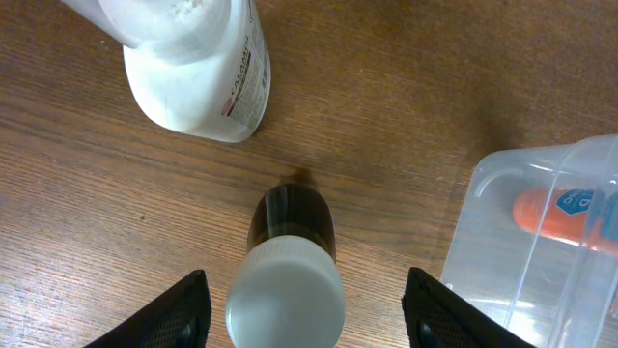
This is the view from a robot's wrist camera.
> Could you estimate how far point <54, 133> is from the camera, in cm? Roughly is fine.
18
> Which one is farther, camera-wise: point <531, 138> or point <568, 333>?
point <531, 138>
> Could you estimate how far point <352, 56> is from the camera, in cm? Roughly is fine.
18
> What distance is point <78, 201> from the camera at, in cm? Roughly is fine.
18
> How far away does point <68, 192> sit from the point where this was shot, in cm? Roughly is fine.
18
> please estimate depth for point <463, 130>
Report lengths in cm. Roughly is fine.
18
